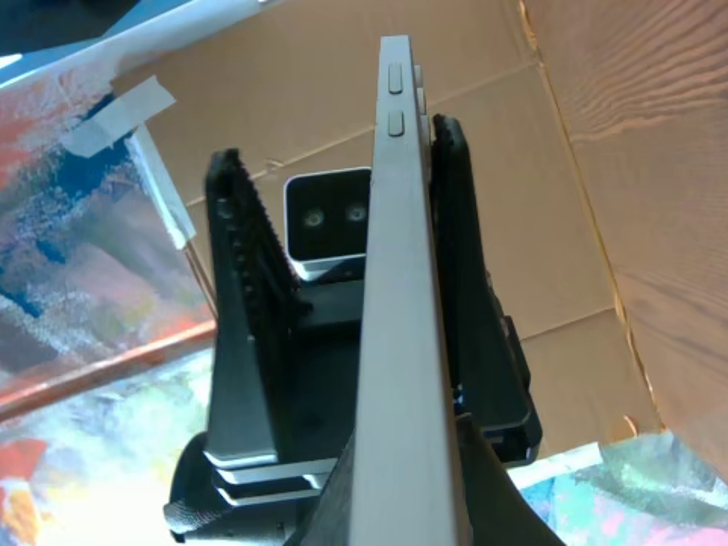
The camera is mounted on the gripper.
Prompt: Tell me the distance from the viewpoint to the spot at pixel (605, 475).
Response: That's 80.0 centimetres.

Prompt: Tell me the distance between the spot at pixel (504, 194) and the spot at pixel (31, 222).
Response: Around 74.1 centimetres.

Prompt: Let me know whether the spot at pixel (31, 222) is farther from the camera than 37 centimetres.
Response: Yes.

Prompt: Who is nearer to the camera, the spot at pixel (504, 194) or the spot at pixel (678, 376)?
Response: Closer: the spot at pixel (678, 376)

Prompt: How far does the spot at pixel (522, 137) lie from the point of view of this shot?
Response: It's about 68.8 centimetres away.

